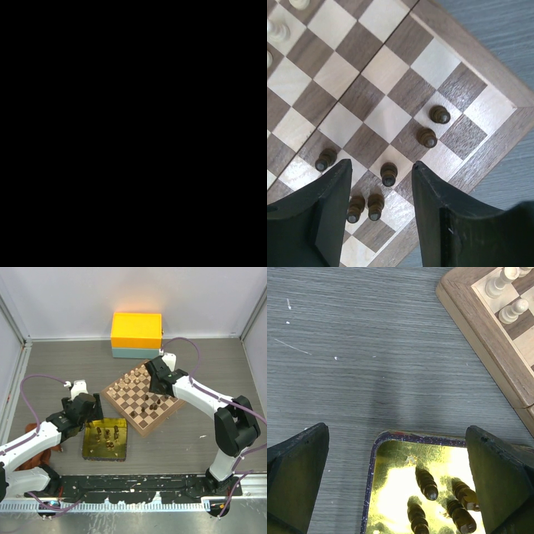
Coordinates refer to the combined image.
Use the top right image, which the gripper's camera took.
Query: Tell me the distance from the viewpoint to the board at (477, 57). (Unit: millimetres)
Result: 197
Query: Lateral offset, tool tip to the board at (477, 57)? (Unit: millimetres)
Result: right: 80
